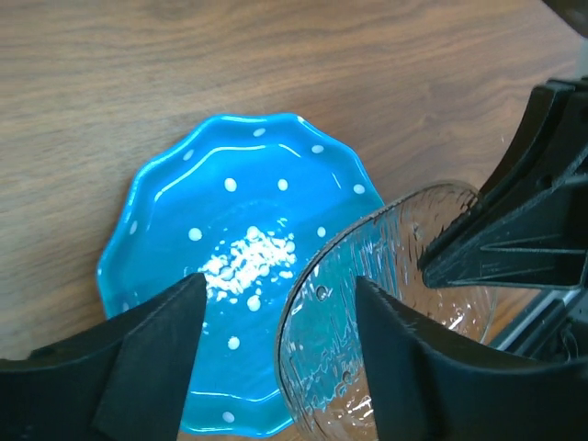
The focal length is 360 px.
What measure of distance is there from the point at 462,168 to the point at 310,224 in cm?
20.3

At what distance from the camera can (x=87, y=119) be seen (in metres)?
0.18

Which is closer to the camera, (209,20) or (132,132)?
(132,132)

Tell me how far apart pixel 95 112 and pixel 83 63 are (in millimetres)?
25

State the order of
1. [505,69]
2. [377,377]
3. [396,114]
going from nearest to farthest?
1. [377,377]
2. [396,114]
3. [505,69]

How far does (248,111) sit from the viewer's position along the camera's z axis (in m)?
0.23

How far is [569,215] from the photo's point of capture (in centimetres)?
18.2

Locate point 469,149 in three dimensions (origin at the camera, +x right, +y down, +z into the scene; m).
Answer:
(0.176, -0.077, 0.369)

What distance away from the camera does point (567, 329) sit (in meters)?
0.47

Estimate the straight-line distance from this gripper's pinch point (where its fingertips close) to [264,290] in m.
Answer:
0.09

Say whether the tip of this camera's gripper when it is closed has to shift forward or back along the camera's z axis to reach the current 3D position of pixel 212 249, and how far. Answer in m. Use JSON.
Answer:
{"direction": "forward", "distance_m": 0.063}

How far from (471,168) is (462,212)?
19.8 centimetres

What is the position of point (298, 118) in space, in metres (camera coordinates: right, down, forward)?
(-0.001, -0.066, 0.223)

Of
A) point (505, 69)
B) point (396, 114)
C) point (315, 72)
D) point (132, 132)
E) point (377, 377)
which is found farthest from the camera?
point (505, 69)

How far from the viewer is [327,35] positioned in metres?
0.27

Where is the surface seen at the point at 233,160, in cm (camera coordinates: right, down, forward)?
(-4.0, -3.8, 21.7)

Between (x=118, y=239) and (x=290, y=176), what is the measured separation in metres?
0.11

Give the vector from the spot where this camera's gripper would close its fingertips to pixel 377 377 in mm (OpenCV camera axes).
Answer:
(32, 23, -38)

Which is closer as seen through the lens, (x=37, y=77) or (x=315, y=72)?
(x=37, y=77)

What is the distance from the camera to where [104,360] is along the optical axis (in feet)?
0.22

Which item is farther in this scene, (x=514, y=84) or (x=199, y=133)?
(x=514, y=84)

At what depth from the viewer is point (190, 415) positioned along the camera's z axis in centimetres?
19.4

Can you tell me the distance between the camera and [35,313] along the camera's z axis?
17.3 centimetres

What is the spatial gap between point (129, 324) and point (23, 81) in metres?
0.15

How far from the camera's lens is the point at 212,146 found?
0.21 m

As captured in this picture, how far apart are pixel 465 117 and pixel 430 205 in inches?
8.75

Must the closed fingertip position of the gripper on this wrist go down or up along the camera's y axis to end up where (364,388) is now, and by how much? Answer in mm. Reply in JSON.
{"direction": "down", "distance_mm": 58}
